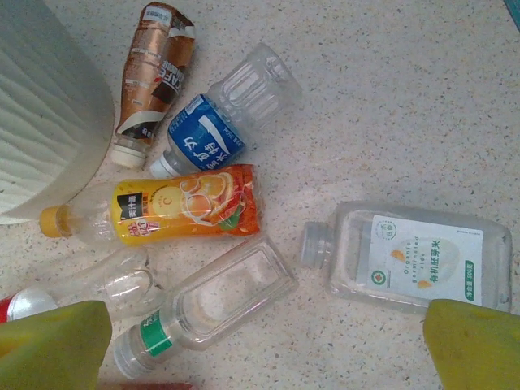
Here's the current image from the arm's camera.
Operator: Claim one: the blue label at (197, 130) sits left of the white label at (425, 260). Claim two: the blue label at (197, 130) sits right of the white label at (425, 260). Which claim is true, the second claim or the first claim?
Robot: the first claim
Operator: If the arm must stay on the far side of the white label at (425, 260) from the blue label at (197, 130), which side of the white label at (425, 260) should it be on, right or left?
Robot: right
